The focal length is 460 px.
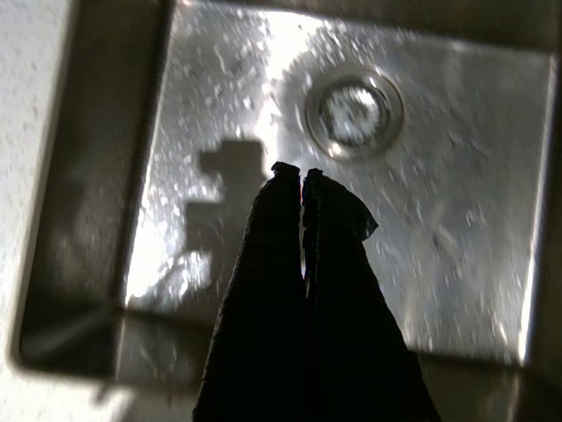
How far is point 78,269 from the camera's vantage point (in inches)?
15.09

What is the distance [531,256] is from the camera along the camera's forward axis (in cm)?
51.6

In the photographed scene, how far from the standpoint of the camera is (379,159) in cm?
52.3

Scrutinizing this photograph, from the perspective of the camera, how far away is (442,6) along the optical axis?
487mm

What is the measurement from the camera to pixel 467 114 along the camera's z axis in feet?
1.737

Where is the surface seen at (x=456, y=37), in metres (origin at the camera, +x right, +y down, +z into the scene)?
(0.193, -0.192, 0.530)

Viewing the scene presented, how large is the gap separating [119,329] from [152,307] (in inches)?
1.58

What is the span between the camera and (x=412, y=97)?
530mm

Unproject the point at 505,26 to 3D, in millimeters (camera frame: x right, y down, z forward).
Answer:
(233, -192, 504)

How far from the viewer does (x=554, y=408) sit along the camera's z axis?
453 millimetres

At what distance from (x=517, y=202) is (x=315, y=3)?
308 millimetres

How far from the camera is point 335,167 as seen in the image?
0.521m

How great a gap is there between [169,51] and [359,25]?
216 millimetres

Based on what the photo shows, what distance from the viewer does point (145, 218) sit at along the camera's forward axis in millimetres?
504

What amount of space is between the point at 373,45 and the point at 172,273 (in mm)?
338

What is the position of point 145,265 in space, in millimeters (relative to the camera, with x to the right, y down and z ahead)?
(-149, 60, 497)

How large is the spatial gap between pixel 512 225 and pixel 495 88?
0.154 m

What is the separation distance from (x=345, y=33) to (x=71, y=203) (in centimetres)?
35.3
